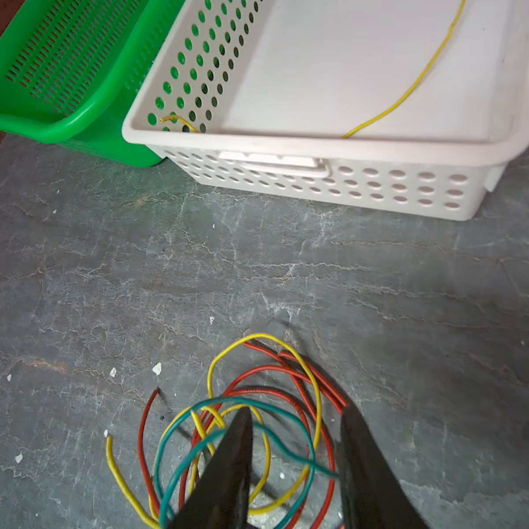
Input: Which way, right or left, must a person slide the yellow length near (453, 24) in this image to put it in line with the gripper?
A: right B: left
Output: B
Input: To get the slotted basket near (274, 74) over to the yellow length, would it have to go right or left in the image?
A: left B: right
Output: B
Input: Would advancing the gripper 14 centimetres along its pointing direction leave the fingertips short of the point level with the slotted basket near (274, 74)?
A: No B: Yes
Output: B
